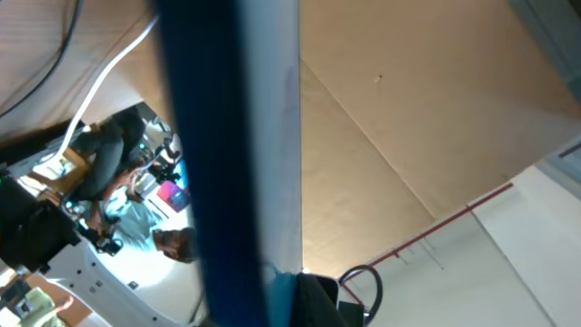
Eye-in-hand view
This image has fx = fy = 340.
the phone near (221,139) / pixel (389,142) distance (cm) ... 89.9
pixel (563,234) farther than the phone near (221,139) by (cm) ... 232.7
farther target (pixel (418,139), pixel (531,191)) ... pixel (531,191)
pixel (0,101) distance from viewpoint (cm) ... 36.1
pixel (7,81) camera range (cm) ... 34.3
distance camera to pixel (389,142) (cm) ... 90.3
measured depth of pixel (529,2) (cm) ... 76.6
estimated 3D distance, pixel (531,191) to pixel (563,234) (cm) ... 42.4
